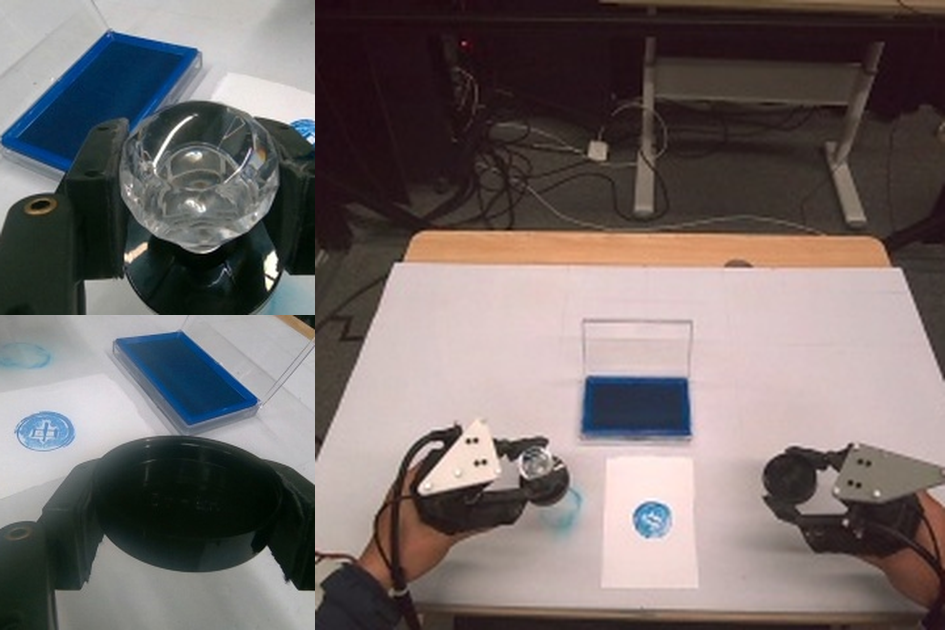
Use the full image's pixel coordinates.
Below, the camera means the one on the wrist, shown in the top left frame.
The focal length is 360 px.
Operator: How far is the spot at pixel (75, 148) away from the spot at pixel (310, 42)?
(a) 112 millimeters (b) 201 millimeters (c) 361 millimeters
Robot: b
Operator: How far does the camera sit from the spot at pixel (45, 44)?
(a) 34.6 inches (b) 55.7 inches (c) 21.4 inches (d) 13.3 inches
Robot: d
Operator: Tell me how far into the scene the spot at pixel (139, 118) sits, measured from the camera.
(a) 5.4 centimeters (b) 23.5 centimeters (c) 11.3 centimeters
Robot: b
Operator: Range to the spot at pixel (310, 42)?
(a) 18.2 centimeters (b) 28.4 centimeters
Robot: b
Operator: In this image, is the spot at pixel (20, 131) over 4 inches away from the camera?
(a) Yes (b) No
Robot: a
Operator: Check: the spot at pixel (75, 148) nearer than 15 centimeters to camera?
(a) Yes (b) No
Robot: b
